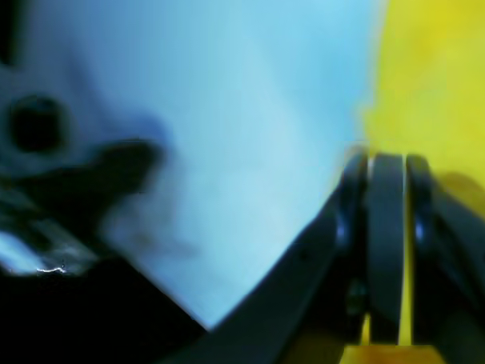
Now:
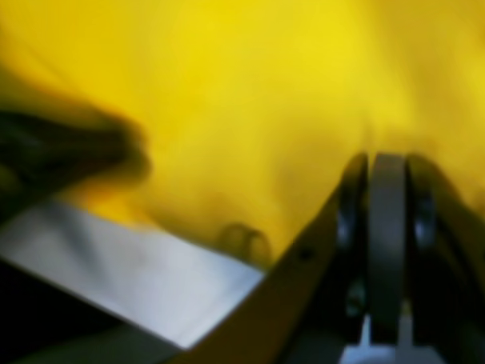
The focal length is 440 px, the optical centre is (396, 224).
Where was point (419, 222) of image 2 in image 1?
on the gripper
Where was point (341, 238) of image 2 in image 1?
on the gripper
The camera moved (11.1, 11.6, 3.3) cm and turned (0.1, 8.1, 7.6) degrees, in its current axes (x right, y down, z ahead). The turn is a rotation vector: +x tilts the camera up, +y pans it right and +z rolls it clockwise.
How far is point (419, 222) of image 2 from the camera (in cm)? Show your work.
Match in image 1: it moves with the camera, so can't triangulate
Depth by eye ~ 9.5 cm
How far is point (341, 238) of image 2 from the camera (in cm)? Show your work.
Match in image 1: it moves with the camera, so can't triangulate
Depth by eye ~ 8.9 cm
